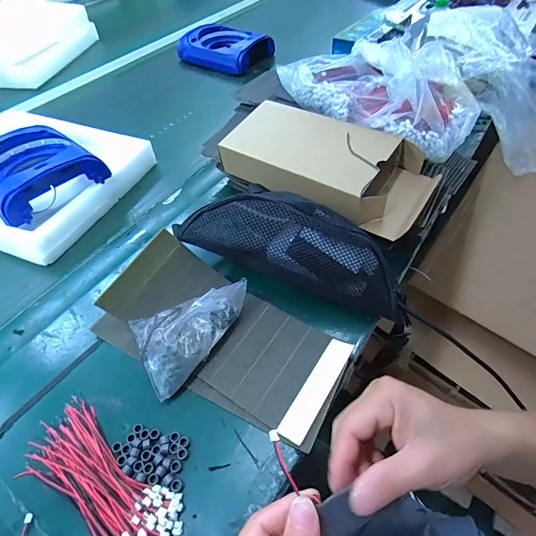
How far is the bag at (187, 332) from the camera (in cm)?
41.8
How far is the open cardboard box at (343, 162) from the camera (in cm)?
53.0
